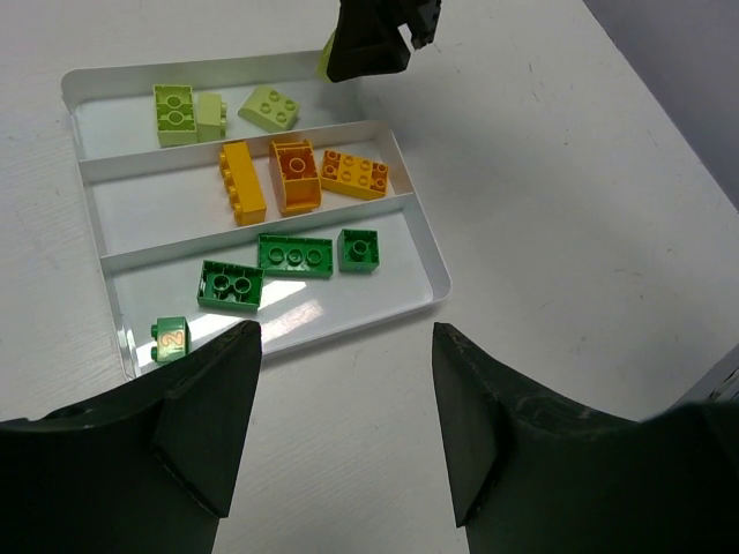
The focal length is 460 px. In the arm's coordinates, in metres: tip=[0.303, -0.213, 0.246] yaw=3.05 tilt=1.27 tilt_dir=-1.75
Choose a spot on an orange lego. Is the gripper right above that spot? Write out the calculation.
Orange lego: at (237, 167)
Spot straight below the gripper: (269, 404)
Gap right in the picture ≈ -0.046 m
Gap up in the picture ≈ 0.184 m
Picture right, in the arm's axes = (cos(yaw), sin(yaw)) = (cos(3.05), sin(3.05)) = (-0.996, 0.091)
Picture up, in the arm's axes = (-sin(yaw), cos(yaw)) = (-0.091, -0.996)
Move = gap right × picture right + gap up × picture up = -0.046 × (-0.996, 0.091) + 0.184 × (-0.091, -0.996) = (0.029, -0.187) m
New position = tip + move = (0.303, -0.213) + (0.029, -0.187) = (0.332, -0.400) m
Length of the move = √(0.029² + (-0.187)²) = 0.189 m
Lined up (within 0.02 m)? 0.189 ≥ 0.02, so no
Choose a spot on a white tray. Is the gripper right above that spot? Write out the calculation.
White tray: at (157, 202)
Spot straight below the gripper: (269, 404)
Gap right in the picture ≈ -0.107 m
Gap up in the picture ≈ 0.159 m
Picture right, in the arm's axes = (cos(yaw), sin(yaw)) = (cos(3.05), sin(3.05)) = (-0.996, 0.091)
Picture up, in the arm's axes = (-sin(yaw), cos(yaw)) = (-0.091, -0.996)
Move = gap right × picture right + gap up × picture up = -0.107 × (-0.996, 0.091) + 0.159 × (-0.091, -0.996) = (0.092, -0.168) m
New position = tip + move = (0.303, -0.213) + (0.092, -0.168) = (0.395, -0.381) m
Length of the move = √(0.092² + (-0.168)²) = 0.192 m
Lined up (within 0.02 m)? 0.192 ≥ 0.02, so no
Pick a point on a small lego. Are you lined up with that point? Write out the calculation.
Small lego: at (289, 256)
Spot straight below the gripper: (269, 404)
Gap right in the picture ≈ 0.004 m
Gap up in the picture ≈ 0.120 m
Picture right, in the arm's axes = (cos(yaw), sin(yaw)) = (cos(3.05), sin(3.05)) = (-0.996, 0.091)
Picture up, in the arm's axes = (-sin(yaw), cos(yaw)) = (-0.091, -0.996)
Move = gap right × picture right + gap up × picture up = 0.004 × (-0.996, 0.091) + 0.120 × (-0.091, -0.996) = (-0.015, -0.119) m
New position = tip + move = (0.303, -0.213) + (-0.015, -0.119) = (0.288, -0.332) m
Length of the move = √((-0.015)² + (-0.119)²) = 0.120 m
Lined up (within 0.02 m)? 0.120 ≥ 0.02, so no
